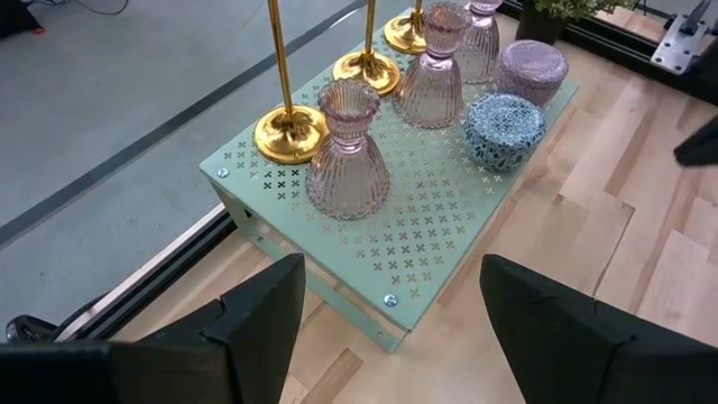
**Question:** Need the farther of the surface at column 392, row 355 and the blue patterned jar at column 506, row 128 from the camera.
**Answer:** The surface at column 392, row 355 is the farther one.

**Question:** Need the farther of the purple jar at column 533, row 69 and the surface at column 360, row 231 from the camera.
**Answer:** The purple jar at column 533, row 69 is the farther one.

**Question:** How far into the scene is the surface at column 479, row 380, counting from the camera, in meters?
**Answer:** The depth is 0.348 m.

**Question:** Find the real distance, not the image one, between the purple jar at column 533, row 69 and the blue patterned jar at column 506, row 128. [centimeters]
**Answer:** Around 8.3 cm.

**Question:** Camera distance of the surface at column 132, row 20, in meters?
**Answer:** The surface at column 132, row 20 sits about 2.007 m away.

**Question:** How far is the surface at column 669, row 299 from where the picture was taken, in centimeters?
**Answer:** 39.6 cm.

